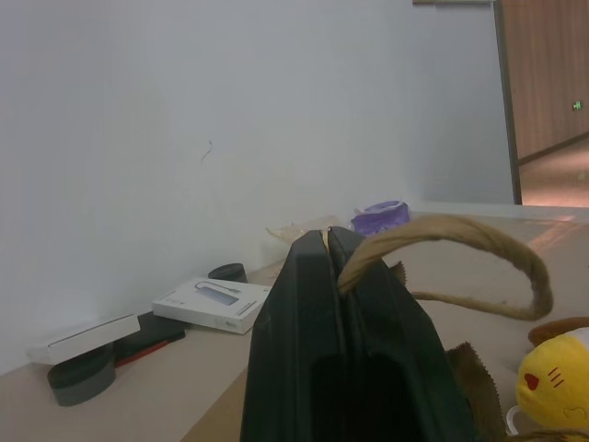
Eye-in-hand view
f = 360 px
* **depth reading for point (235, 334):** 481 mm
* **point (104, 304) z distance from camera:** 585 mm
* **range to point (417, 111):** 906 mm
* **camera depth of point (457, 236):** 62 mm
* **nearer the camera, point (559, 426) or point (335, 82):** Point (559, 426)
